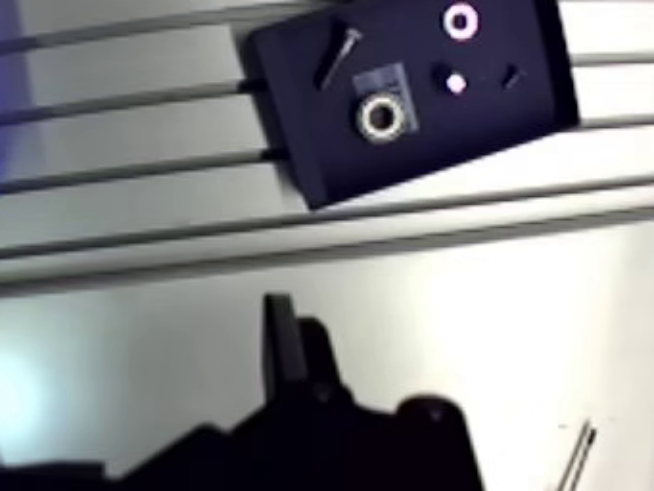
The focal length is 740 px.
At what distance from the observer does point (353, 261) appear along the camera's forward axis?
1.773 ft

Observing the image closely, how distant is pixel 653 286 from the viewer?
0.591 m

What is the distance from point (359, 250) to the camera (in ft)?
1.789

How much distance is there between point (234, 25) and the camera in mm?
474

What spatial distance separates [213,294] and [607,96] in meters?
0.336

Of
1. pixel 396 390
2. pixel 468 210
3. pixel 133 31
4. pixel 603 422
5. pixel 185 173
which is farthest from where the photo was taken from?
pixel 603 422

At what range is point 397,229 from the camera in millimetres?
549

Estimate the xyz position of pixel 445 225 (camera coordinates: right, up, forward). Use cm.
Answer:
(9.0, 1.5, 55.4)

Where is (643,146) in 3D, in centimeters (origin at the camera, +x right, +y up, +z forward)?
(25.9, 7.7, 55.5)

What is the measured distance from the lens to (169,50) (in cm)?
47.2

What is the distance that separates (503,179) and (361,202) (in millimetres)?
111

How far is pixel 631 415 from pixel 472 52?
375 mm

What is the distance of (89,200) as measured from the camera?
1.647 ft

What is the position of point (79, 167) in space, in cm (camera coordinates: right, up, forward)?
(-17.2, 5.4, 49.1)

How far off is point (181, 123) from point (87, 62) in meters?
0.077

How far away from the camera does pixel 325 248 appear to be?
0.544 m

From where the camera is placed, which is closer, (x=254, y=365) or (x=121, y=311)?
(x=121, y=311)

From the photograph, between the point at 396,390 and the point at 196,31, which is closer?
the point at 196,31

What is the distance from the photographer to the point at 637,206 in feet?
1.886

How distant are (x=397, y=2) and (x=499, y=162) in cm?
14.2

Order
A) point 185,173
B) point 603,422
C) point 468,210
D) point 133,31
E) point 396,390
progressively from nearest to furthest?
1. point 133,31
2. point 185,173
3. point 468,210
4. point 396,390
5. point 603,422

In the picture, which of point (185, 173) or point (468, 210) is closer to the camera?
point (185, 173)

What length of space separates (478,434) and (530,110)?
0.914ft
